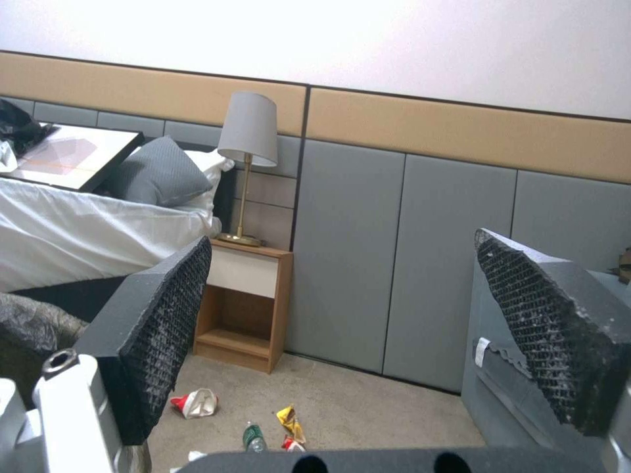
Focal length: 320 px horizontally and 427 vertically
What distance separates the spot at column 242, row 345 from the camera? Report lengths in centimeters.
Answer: 166.3 cm
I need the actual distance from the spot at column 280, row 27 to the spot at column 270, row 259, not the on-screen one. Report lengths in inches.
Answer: 44.4 in
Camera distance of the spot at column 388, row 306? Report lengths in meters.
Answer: 1.747 m
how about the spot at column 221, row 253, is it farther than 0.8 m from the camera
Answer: Yes
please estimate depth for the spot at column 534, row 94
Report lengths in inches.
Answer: 66.7 in
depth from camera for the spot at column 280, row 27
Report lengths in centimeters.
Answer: 195.8 cm
